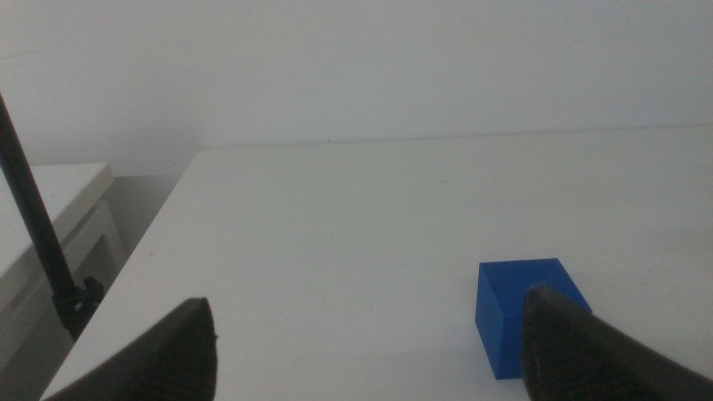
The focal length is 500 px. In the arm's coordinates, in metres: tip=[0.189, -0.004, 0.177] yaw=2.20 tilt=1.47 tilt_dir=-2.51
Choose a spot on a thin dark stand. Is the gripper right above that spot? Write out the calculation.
Thin dark stand: pixel (39, 223)
Going straight down, the gripper lands: below the image
Offset right in the image ~ -0.283 m
Offset up in the image ~ 0.294 m
Image right, in the arm's axes = (cos(yaw), sin(yaw)) = (cos(2.20), sin(2.20)) = (-0.589, 0.808)
Image up, in the arm's axes = (-sin(yaw), cos(yaw)) = (-0.808, -0.589)
Move = offset right * image right + offset up * image up = -0.283 * (-0.589, 0.808) + 0.294 * (-0.808, -0.589) = (-0.071, -0.402) m
New position = tip + move = (0.189, -0.004) + (-0.071, -0.402) = (0.118, -0.406) m
Length of the move = sqrt((-0.071)**2 + (-0.402)**2) = 0.408 m
Lined up (within 0.02 m)? 0.408 >= 0.02, so no
